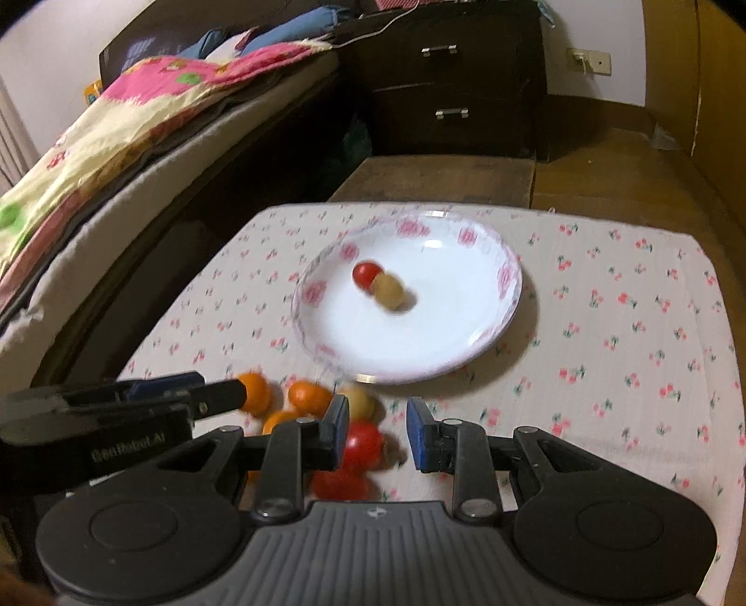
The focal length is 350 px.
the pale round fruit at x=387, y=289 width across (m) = 0.031
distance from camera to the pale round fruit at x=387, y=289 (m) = 0.279
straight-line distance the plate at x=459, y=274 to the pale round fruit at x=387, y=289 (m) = 0.068
